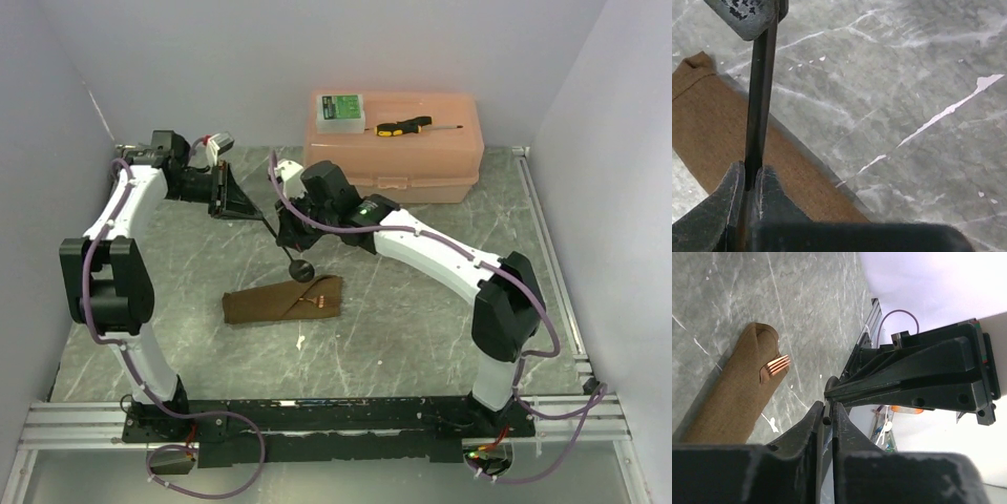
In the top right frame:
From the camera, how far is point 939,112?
12.91 inches

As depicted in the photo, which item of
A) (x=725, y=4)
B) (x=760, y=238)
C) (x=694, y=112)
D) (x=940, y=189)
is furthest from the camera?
(x=940, y=189)

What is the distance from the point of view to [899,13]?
33.4cm

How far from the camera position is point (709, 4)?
10.6 cm

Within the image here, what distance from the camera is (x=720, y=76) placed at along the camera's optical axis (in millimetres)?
337

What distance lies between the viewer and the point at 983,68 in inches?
12.93

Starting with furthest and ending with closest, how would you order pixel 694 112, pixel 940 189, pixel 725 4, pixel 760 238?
pixel 940 189
pixel 694 112
pixel 725 4
pixel 760 238

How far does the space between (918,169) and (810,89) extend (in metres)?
0.12

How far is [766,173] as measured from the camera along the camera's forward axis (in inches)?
4.93

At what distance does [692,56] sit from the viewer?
13.37 inches

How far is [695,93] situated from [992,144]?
0.823ft

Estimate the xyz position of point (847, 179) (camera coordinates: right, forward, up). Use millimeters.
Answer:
(5, 328, -47)

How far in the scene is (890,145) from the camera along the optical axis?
328 millimetres

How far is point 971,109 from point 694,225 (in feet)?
0.94

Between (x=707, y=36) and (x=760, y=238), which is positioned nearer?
(x=760, y=238)

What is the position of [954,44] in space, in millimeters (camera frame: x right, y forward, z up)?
(94, 331, 69)

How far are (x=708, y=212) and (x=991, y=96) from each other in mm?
288

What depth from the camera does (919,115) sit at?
1.077ft

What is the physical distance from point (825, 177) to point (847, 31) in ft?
0.43

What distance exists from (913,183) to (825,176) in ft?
0.24

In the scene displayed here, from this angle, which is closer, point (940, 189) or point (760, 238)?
point (760, 238)

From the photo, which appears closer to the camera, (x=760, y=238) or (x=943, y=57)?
(x=760, y=238)

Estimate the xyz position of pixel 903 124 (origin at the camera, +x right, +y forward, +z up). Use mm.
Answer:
(53, 328, 1)
